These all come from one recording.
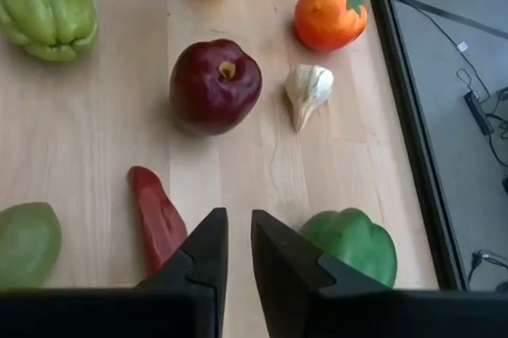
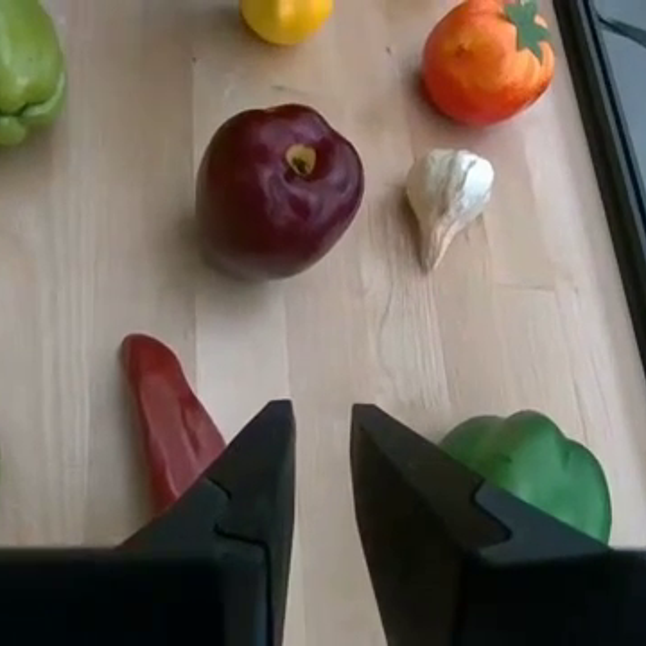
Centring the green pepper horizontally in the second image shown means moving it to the left.
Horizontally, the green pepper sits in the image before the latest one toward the right.
